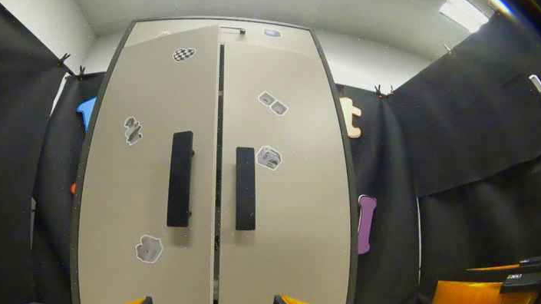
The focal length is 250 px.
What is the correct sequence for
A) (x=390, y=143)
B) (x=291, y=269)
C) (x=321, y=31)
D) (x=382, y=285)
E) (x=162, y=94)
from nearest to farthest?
(x=291, y=269)
(x=162, y=94)
(x=382, y=285)
(x=390, y=143)
(x=321, y=31)

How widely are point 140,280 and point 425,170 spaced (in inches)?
48.05

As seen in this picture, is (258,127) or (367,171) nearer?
(258,127)

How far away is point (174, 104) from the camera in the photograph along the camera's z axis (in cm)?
41.2

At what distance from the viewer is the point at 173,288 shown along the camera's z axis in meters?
0.29

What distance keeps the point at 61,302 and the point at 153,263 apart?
2.830 feet

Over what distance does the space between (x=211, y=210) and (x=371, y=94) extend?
1267 millimetres

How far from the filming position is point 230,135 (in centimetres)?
41.4

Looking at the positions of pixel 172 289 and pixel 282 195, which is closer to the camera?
pixel 172 289

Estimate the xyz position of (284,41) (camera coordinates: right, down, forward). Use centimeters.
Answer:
(5.1, -33.0, 59.1)

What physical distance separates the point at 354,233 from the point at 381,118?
1.00 m

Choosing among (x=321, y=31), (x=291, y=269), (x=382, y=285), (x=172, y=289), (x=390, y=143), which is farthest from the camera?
(x=321, y=31)

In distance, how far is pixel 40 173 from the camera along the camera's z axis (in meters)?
0.70

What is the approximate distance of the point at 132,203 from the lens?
1.098ft

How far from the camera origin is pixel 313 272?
367 mm

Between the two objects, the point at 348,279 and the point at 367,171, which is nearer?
the point at 348,279

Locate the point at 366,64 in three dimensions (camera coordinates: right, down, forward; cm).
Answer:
(95.2, -97.6, 210.9)

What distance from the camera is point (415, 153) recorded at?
3.574ft

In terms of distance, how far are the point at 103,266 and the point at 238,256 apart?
0.23m

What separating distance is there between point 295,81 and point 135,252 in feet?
1.58

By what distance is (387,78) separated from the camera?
2.12m

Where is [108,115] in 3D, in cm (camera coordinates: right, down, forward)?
(-30.4, -9.4, 39.7)

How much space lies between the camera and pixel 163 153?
0.37 metres
